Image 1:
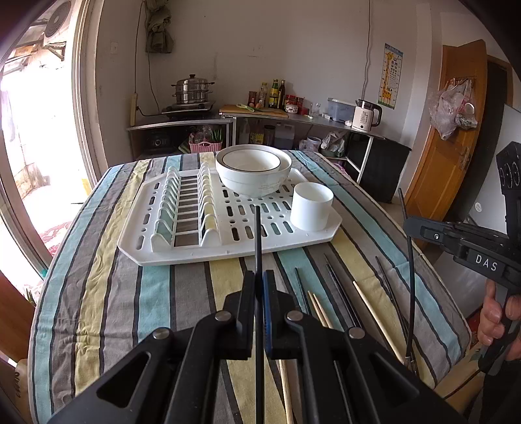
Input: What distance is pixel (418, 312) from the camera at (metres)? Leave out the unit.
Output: 0.223
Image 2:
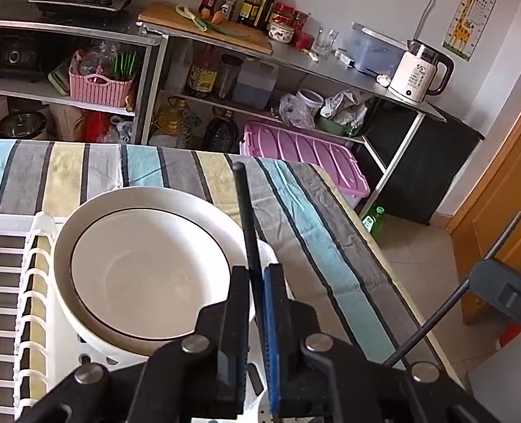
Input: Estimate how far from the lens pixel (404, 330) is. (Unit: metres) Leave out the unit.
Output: 0.368
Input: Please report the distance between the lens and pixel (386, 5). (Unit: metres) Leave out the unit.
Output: 1.318
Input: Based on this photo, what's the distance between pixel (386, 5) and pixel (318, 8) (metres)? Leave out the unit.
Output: 0.342
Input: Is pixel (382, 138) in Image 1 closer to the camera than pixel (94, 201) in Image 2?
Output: No
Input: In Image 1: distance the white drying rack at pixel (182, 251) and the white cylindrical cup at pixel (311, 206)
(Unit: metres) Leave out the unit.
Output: 0.207
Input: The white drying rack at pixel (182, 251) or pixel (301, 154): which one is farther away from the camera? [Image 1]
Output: pixel (301, 154)
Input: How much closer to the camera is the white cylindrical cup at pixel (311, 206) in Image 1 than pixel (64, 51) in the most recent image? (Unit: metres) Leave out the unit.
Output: 0.686
